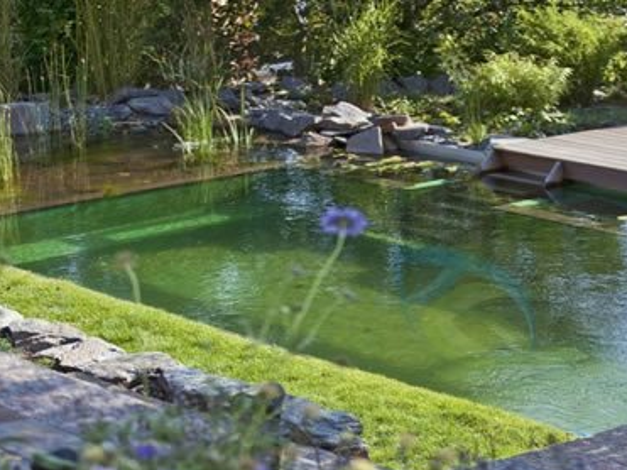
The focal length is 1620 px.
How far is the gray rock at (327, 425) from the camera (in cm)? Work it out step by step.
Opposite edges: (277, 416), (365, 445)
Actual size ≈ 29.4 cm
Size in the image = √((365 - 277)² + (445 - 416)²) = 93 px
Depth = focal length · actual size / size in the image = 1620 · 29.4 / 93 = 512.1 cm
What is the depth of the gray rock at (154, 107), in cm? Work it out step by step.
Opposite edges: (129, 108), (175, 104)
Actual size ≈ 37.2 cm
Size in the image = √((175 - 129)² + (108 - 104)²) = 46 px
Depth = focal length · actual size / size in the image = 1620 · 37.2 / 46 = 1310.1 cm
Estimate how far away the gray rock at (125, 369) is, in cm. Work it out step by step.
Opposite edges: (79, 368), (183, 365)
Actual size ≈ 37.6 cm
Size in the image = √((183 - 79)² + (368 - 365)²) = 104 px
Depth = focal length · actual size / size in the image = 1620 · 37.6 / 104 = 585.7 cm
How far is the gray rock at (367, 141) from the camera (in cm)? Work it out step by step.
Opposite edges: (345, 142), (383, 142)
Actual size ≈ 27.8 cm
Size in the image = 383 - 345 = 38 px
Depth = focal length · actual size / size in the image = 1620 · 27.8 / 38 = 1185.2 cm
